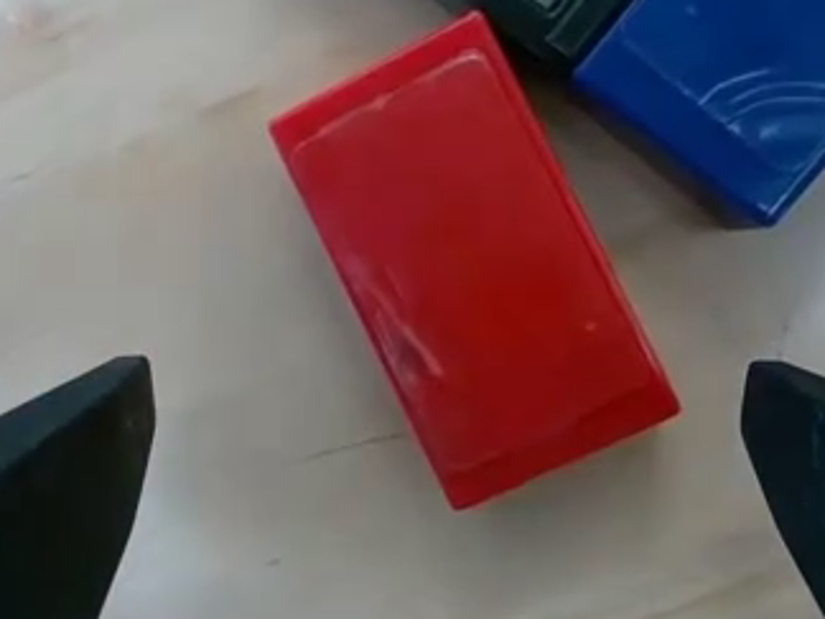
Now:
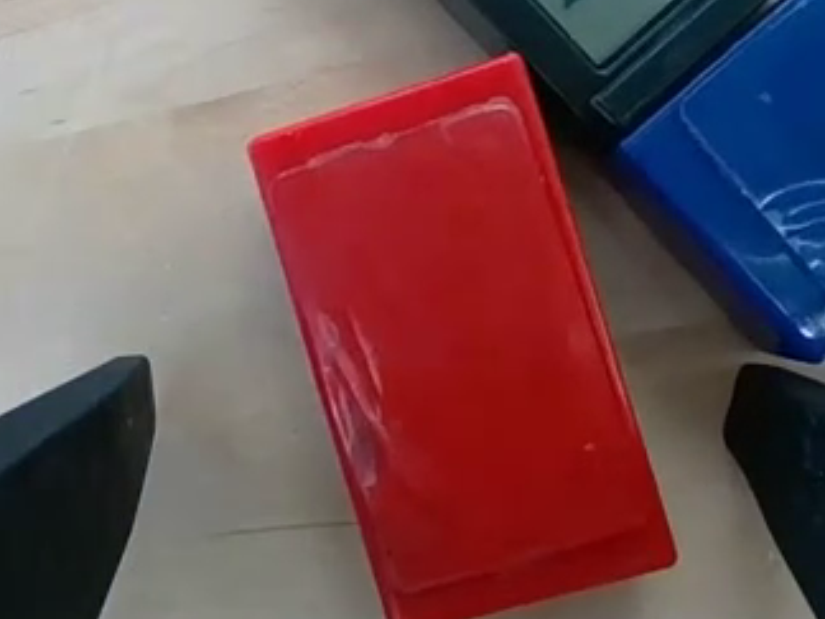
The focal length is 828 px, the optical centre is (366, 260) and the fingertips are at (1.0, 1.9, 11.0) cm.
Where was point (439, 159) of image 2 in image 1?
[427, 109]
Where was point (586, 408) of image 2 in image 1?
[583, 295]
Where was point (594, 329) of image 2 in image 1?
[578, 228]
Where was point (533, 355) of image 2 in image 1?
[530, 258]
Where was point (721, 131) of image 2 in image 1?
[658, 45]
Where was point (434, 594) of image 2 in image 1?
[481, 470]
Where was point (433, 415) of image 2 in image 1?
[456, 321]
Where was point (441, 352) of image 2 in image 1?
[454, 268]
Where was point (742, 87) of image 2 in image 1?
[670, 6]
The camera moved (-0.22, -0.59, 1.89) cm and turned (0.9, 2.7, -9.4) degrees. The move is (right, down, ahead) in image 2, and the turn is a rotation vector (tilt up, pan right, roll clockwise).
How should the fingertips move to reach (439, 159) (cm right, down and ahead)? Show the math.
Match in image 1: (427, 109)
Lens distortion: small
Corrected for the turn = (427, 109) rotated by (-0.9, -2.7, 9.4) degrees = (411, 132)
Disparity in x = 411 - 439 = -28 px
Pixels from centre = 411 - 366 = 45 px
Depth = (focal length × move right - pixels from centre × move ahead) / disparity = (828 × (-0.22) - 45 × 1.89) / (-28) = (-182.16 - 85.05) / (-28) = -267.21 / (-28) = 9.5 cm
Right of the camera = (x - centre x) × depth / focal length = (439 - 366) × 9.5 / 828 = 0.8 cm
Down from the camera = (y - centre y) × depth / focal length = (159 - 260) × 9.5 / 828 = -1.2 cm
From the fingertips = (right, down, depth) - fingertips = (0.8, -1.2, 9.5) - (1.0, 1.9, 11.0) = (-0.2, -3.1, -1.5) cm
Between the fingers? no
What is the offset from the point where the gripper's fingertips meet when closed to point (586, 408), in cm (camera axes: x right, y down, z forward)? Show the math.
Match in image 1: (583, 295)
Lens distortion: small
Corrected for the turn = (583, 295) rotated by (-0.9, -2.7, 9.4) degrees = (533, 339)
Disparity in y = 339 - 408 = -69 px
Pixels from centre = 339 - 260 = 79 px
Depth = (focal length × move down - pixels from centre × move ahead) / disparity = (828 × (-0.59) - 79 × 1.89) / (-69) = (-488.52 - 149.31) / (-69) = -637.83 / (-69) = 9.2 cm
Right of the camera = (x - centre x) × depth / focal length = (586 - 366) × 9.2 / 828 = 2.4 cm
Down from the camera = (y - centre y) × depth / focal length = (408 - 260) × 9.2 / 828 = 1.6 cm
From the fingertips = (right, down, depth) - fingertips = (2.4, 1.6, 9.2) - (1.0, 1.9, 11.0) = (1.4, -0.3, -1.8) cm
Between the fingers? yes
